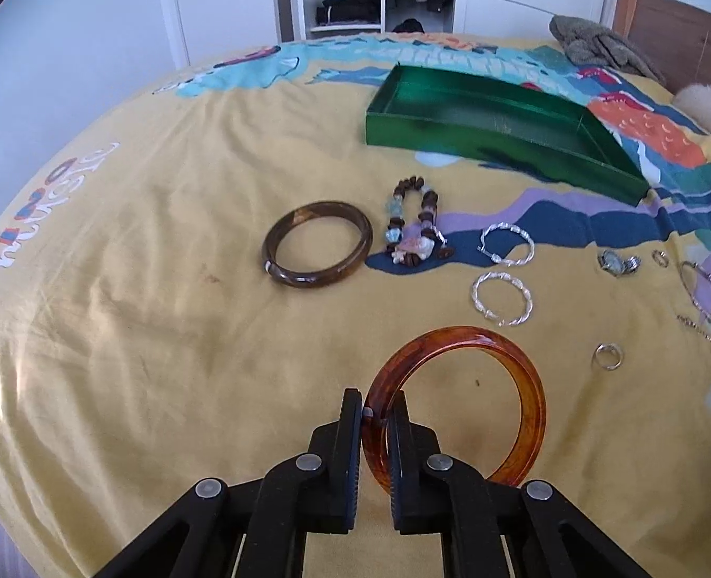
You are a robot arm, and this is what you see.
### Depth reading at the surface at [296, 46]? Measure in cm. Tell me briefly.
Around 69.7 centimeters.

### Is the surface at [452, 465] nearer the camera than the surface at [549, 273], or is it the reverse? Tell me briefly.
the surface at [452, 465]

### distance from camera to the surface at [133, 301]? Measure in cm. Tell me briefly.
Roughly 19.2 centimeters from the viewpoint.

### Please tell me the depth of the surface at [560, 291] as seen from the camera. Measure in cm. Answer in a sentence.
The surface at [560, 291] sits about 18.4 centimeters away.

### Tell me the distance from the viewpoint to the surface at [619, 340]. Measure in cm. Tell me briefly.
15.8 centimeters or so.

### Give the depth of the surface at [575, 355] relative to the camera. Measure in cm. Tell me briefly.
Around 15.7 centimeters.

